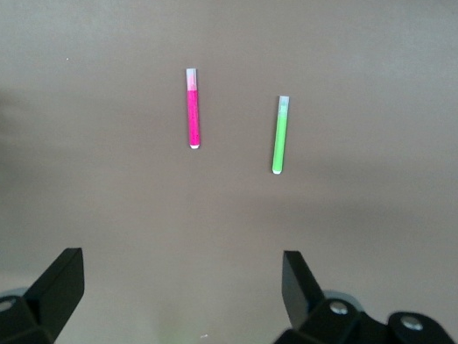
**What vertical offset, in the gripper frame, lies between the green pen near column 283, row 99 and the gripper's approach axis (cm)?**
up by 7.3

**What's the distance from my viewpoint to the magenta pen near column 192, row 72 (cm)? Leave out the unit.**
54.7

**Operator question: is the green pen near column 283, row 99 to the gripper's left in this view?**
nope

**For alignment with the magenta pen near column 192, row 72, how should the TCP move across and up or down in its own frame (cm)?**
left by 1.2, then up by 11.6

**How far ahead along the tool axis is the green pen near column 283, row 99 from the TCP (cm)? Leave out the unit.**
40.1

